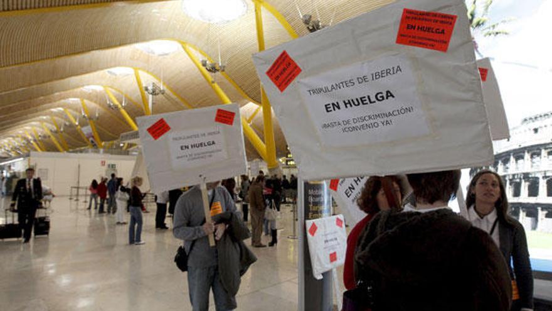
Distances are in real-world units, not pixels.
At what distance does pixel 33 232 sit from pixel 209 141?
9.52 meters

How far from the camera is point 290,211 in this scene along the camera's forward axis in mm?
16516

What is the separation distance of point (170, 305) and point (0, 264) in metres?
4.21

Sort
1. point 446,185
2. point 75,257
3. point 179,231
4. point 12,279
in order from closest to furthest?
point 446,185
point 179,231
point 12,279
point 75,257

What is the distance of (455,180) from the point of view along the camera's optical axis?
1282mm

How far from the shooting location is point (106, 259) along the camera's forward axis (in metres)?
6.94

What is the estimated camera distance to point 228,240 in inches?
116

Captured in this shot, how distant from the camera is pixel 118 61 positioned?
22547 mm

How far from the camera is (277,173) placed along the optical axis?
17.6 m

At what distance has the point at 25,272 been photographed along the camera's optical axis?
5.96 m

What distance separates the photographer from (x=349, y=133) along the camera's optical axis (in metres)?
1.52

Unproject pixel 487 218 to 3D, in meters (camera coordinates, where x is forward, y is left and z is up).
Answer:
(2.32, -1.40, -0.42)

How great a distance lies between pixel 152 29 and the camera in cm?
1653

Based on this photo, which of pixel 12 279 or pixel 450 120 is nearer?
pixel 450 120

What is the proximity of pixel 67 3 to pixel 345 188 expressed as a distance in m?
9.61

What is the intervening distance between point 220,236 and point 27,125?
6536 cm

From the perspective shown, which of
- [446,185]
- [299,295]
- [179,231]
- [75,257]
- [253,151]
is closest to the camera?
[446,185]

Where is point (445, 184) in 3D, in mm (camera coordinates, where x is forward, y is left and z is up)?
(1269, -613, -105)

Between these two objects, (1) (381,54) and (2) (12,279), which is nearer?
(1) (381,54)

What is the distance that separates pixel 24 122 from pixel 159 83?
32.0 metres

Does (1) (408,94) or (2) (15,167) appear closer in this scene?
(1) (408,94)

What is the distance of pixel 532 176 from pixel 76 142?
60.1m

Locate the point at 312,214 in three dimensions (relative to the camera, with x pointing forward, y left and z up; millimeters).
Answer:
(3809, -392, -642)
